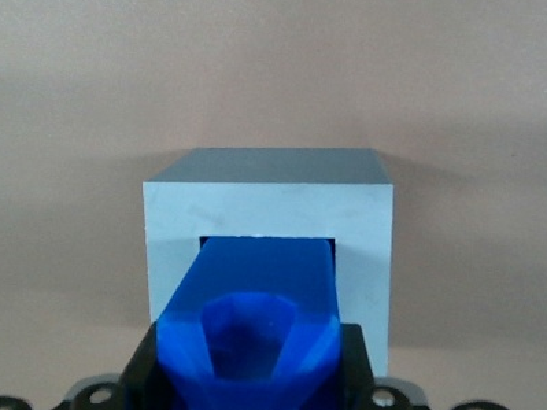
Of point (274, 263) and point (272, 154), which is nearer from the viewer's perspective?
point (274, 263)

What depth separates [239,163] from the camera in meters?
0.216

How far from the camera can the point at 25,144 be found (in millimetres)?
272

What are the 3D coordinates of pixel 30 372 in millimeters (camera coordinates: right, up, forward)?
(-134, -92, 307)

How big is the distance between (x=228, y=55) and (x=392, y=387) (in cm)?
18.5

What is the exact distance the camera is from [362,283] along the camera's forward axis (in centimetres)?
19.4

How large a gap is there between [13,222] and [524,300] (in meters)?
0.271

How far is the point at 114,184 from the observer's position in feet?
0.900

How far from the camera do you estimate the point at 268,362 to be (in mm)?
134

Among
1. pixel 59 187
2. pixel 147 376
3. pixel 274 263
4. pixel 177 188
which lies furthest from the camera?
pixel 59 187

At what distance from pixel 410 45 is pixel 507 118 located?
0.060 metres

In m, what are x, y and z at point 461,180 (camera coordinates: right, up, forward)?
(0.094, 0.012, 0.260)

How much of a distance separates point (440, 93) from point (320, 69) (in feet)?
0.196

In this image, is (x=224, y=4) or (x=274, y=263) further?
(x=224, y=4)

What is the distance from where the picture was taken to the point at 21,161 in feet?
0.901

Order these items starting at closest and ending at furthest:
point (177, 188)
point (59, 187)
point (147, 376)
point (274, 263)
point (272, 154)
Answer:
point (147, 376)
point (274, 263)
point (177, 188)
point (272, 154)
point (59, 187)

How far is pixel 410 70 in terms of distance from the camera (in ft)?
0.813

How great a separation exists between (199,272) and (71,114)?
0.150 meters

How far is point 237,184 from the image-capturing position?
0.182 m

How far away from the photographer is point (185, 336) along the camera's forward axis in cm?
12.5

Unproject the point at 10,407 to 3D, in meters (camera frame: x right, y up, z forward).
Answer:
(-0.052, -0.040, 0.109)

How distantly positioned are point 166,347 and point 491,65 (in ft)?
0.662
